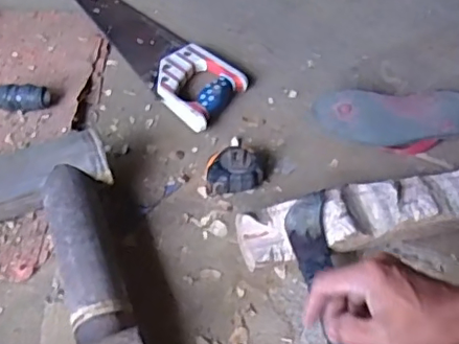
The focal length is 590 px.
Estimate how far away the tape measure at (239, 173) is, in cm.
74.7
